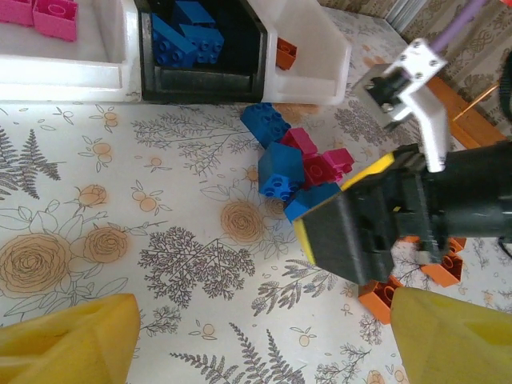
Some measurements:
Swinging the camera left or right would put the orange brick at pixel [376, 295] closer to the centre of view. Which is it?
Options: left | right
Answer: right
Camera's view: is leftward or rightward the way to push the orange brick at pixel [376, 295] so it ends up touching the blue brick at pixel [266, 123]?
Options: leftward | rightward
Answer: leftward
